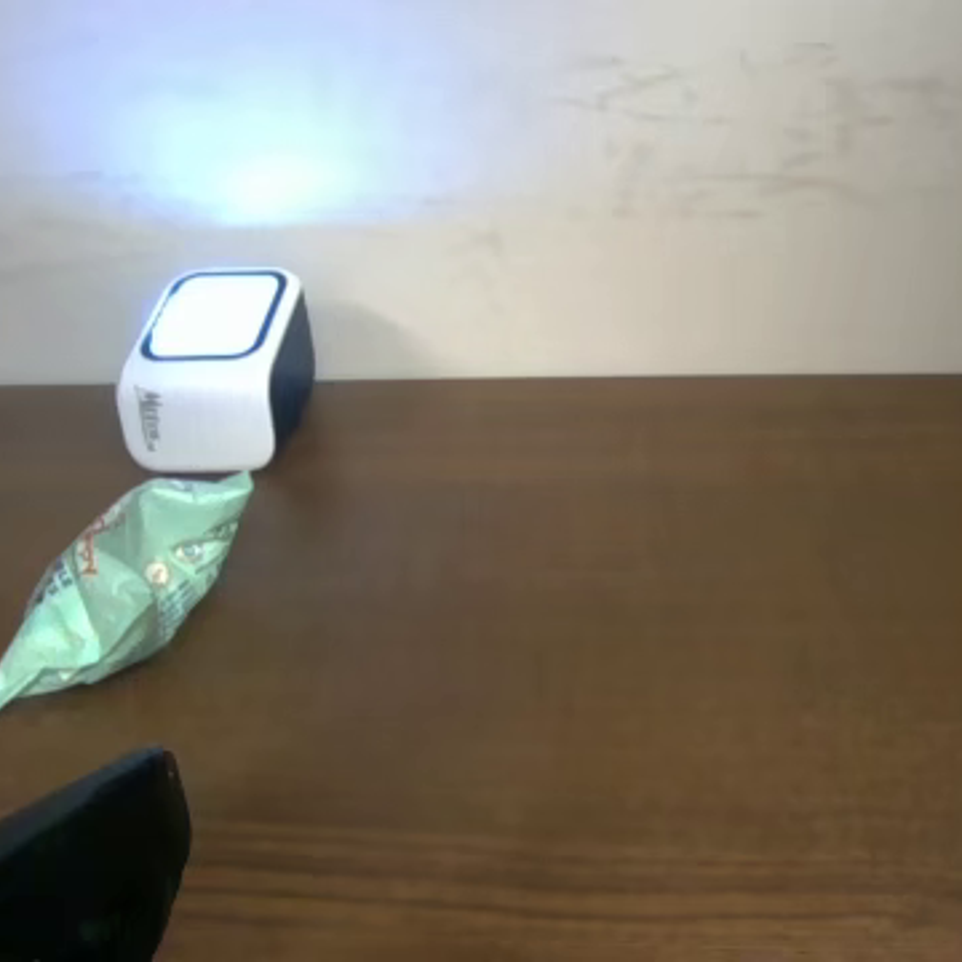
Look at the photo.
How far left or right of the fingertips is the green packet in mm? left: 198 millimeters
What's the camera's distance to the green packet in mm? 352 millimeters
